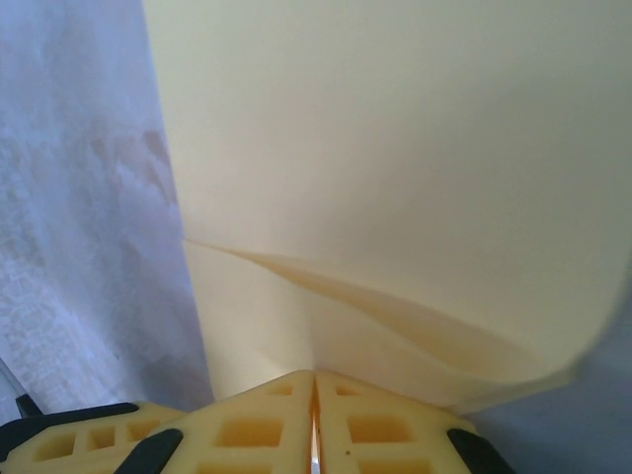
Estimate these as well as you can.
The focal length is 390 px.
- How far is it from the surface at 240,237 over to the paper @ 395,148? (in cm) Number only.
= 4.7
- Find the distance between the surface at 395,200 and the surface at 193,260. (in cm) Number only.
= 6.8
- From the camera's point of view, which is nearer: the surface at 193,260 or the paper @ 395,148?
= paper @ 395,148
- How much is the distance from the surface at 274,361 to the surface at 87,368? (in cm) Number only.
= 16.5
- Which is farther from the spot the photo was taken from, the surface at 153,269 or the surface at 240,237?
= surface at 153,269
